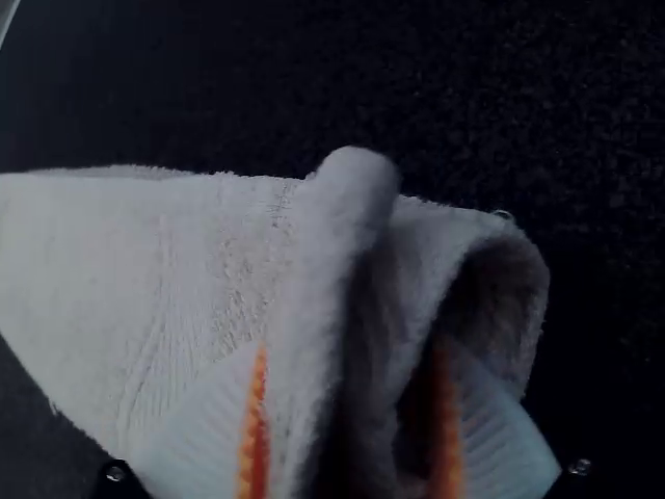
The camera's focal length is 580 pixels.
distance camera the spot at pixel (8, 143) Approximately 40.7 centimeters.
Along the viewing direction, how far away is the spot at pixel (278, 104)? Close to 16.3 centimeters.
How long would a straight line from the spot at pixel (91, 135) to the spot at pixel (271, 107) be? Somewhere around 14.3 centimeters.
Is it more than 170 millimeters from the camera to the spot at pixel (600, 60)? No.
